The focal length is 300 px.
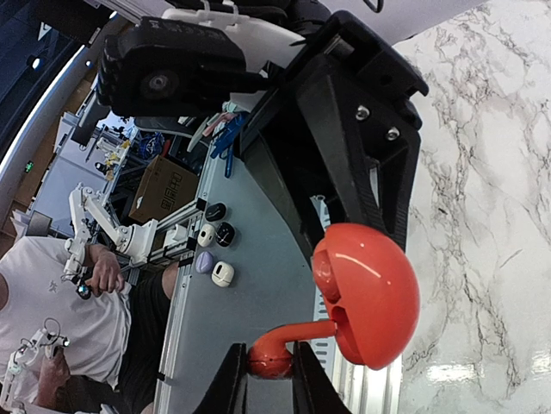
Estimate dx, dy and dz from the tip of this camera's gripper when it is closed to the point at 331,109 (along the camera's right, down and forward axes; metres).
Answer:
(0.022, -0.087, 0.011)

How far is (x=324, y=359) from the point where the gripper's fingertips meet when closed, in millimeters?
280

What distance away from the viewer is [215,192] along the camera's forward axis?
73.9cm

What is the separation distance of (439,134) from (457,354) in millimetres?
261

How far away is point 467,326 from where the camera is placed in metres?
0.224

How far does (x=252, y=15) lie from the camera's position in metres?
0.117

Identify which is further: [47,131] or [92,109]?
[47,131]

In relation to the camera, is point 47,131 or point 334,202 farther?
point 47,131

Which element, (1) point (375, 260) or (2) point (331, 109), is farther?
(2) point (331, 109)

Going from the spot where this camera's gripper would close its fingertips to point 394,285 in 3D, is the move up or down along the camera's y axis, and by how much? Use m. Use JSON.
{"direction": "up", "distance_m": 0.031}

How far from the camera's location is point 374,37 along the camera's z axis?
0.110m

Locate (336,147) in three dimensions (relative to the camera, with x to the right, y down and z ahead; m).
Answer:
(0.024, -0.021, 0.104)

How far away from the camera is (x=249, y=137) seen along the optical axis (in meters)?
0.148

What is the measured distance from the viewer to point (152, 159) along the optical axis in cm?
281.3

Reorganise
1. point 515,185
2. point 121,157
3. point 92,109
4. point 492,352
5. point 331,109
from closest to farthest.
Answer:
point 331,109 < point 492,352 < point 515,185 < point 92,109 < point 121,157

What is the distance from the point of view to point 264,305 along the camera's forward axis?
0.448 m

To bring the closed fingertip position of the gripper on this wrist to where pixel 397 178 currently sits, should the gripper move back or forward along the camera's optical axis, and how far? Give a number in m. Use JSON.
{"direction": "forward", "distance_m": 0.028}

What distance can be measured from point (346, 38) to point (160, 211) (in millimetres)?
2568

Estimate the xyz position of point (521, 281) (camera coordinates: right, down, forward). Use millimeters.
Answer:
(234, 70, 199)

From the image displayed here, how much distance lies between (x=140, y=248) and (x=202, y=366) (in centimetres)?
51.4

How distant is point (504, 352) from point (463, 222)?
0.141 meters

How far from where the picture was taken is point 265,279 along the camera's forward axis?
0.474 m

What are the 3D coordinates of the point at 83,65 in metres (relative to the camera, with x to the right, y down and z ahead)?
(-3.161, -2.397, 4.036)

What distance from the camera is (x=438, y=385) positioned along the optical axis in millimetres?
217

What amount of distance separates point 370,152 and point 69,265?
794 millimetres

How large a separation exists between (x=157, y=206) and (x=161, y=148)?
0.686 m

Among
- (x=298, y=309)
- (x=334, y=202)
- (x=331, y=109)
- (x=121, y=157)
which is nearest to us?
(x=331, y=109)
